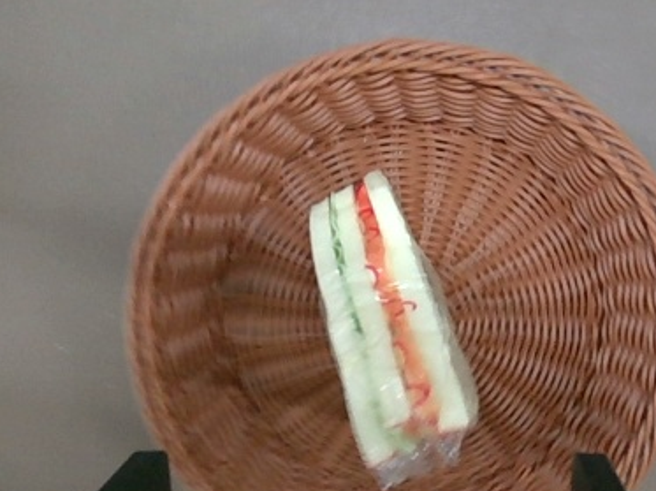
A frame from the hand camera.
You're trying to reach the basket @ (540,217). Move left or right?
Right.
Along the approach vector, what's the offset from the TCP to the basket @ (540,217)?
~9.0 in.
